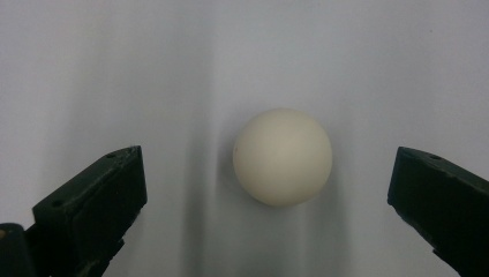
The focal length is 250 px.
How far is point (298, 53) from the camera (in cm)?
13.1
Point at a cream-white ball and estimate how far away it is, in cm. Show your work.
Position in the image: (283, 156)
Edge pixels: (233, 157), (332, 157)
Apparent size = 332 - 233 = 99 px
Physical size ≈ 3.7 cm
Depth = focal length · physical size / apparent size = 250 · 3.7 / 99 = 9.3 cm
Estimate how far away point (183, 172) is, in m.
0.124
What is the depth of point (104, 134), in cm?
12.8
